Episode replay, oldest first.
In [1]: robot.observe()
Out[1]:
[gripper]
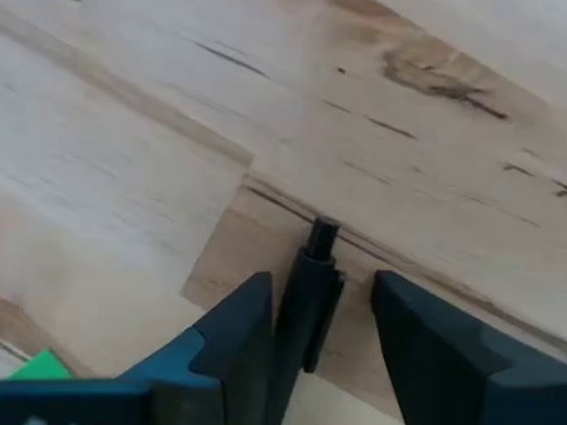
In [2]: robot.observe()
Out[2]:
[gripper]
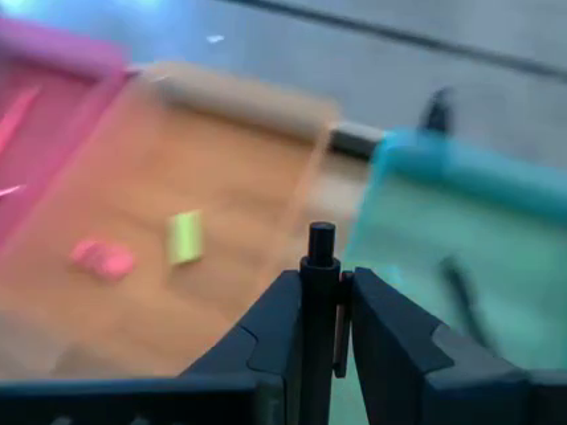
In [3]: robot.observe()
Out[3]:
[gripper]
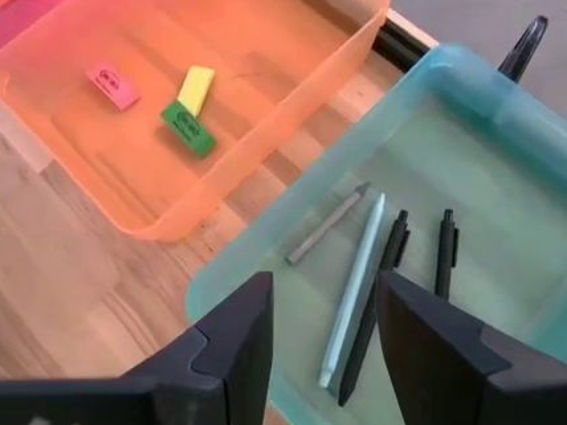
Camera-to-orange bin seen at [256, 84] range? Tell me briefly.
Close to 14.6 in.
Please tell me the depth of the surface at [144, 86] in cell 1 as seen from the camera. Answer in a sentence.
The surface at [144, 86] in cell 1 sits about 4.2 in away.
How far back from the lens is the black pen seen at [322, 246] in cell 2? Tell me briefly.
Maybe 4.1 in.
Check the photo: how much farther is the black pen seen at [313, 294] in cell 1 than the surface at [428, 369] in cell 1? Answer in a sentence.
The black pen seen at [313, 294] in cell 1 is 1.2 in farther back.
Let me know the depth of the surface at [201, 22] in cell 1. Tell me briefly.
Depth: 4.0 in.
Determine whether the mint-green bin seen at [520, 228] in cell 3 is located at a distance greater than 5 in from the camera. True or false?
true
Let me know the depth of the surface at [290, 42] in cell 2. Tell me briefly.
Maybe 71.5 in.
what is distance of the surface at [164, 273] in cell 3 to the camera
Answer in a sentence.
It's roughly 13.0 in from the lens.
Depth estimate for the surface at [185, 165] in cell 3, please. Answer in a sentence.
It's 13.9 in away.
